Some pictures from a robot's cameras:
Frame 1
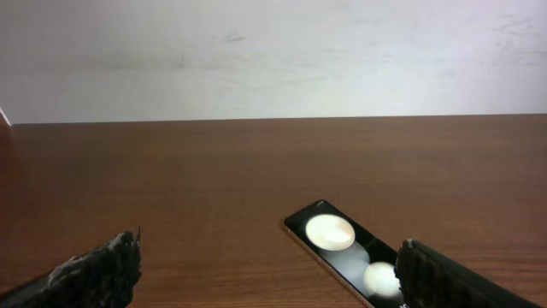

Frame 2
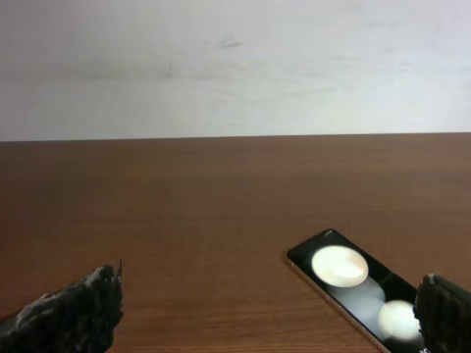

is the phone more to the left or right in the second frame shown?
right
